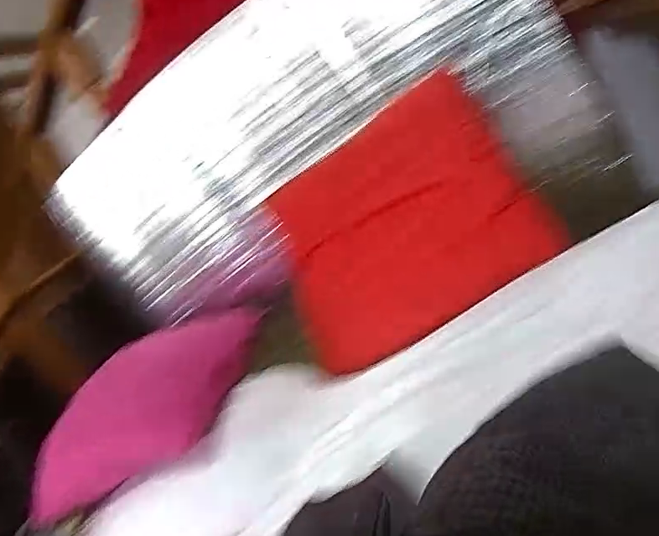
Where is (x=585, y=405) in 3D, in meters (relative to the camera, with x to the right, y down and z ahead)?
(0.080, 0.041, 0.142)

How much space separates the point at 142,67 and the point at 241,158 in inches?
10.78

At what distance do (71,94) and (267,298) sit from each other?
0.639 m

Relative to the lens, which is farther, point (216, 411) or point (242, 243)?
point (242, 243)

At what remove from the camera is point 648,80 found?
0.725 m

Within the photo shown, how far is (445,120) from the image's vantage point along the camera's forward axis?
764 millimetres

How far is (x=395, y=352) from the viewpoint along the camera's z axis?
2.218 feet

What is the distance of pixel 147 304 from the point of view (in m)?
1.057

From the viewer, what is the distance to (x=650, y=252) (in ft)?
1.540

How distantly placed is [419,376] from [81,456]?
1.557 ft

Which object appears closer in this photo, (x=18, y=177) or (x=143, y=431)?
(x=143, y=431)

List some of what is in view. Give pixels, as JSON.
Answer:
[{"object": "dark sleeve", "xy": [583, 488]}]

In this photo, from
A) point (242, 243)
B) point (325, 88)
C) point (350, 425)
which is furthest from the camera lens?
point (242, 243)

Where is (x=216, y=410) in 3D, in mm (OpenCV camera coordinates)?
(-156, 186, 667)

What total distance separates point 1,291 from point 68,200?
0.232 meters

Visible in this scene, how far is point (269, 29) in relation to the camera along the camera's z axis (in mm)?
820

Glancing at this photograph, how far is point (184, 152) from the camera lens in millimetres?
929

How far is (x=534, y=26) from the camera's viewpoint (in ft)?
2.408
